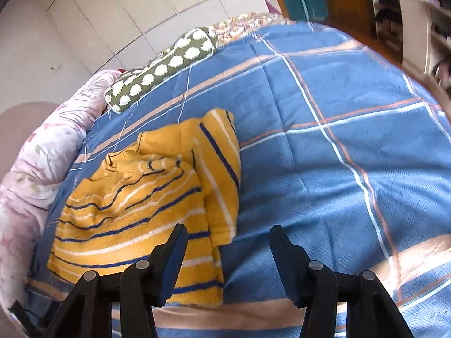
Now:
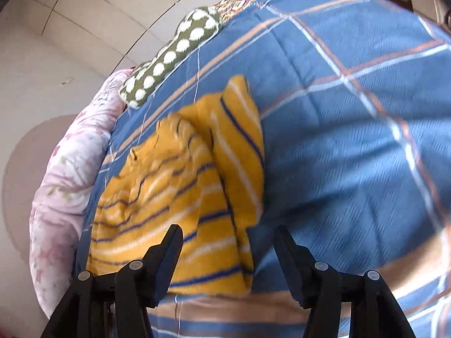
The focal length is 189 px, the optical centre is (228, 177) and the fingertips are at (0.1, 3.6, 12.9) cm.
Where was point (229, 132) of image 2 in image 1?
[210, 158]
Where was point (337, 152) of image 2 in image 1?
[305, 190]
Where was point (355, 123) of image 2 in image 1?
[324, 168]
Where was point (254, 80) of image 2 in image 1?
[238, 113]
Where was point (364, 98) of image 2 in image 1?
[335, 147]
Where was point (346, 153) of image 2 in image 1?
[313, 192]
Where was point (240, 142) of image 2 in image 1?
[220, 168]
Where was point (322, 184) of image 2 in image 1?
[289, 215]
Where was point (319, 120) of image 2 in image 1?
[293, 160]
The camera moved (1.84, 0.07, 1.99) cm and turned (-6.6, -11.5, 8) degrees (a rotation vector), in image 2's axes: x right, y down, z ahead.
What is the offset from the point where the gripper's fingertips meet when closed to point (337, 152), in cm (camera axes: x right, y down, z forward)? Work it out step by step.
In image 1: (305, 190)
Lens distortion: too large to triangulate
Estimated depth: about 12.0 cm
Right of the camera: about 7.9 cm
Down from the camera: about -1.8 cm
From the fingertips = (right, down, depth) - fingertips = (7.9, -1.8, 12.0) - (0.1, 3.6, 12.9) = (7.8, -5.4, -0.9) cm
Between the fingers? no
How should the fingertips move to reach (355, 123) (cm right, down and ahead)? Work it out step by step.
In image 1: (324, 168)
Lens distortion: too large to triangulate
Estimated depth: about 11.5 cm
Right of the camera: about 9.7 cm
Down from the camera: about -4.1 cm
From the fingertips = (right, down, depth) - fingertips = (9.7, -4.1, 11.5) - (0.1, 3.6, 12.9) = (9.6, -7.7, -1.4) cm
Between the fingers? no
